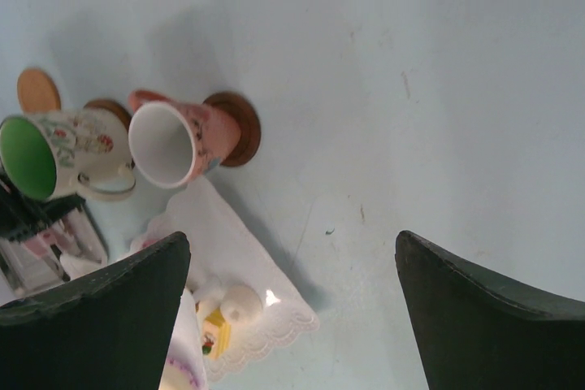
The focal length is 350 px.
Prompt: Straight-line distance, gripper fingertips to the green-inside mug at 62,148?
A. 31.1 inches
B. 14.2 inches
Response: B.

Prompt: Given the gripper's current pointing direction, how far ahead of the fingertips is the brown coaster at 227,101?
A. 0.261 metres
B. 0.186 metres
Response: A.

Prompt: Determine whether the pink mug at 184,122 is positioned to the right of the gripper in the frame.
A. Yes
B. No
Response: B.

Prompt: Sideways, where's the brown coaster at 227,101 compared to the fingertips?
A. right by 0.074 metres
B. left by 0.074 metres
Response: B.

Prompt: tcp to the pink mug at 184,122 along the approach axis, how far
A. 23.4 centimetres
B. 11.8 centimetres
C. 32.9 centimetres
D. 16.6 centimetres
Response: D.

